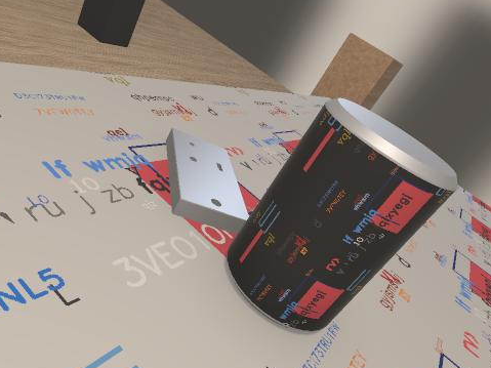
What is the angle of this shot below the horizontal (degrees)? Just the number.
23

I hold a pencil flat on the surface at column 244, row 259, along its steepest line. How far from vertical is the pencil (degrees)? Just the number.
0

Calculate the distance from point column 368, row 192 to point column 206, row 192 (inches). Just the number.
4.8

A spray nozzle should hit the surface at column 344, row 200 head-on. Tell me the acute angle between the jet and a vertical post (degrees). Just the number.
90

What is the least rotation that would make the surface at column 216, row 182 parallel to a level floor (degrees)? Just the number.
0

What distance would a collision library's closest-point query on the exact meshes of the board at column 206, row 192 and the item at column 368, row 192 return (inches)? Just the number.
0.2

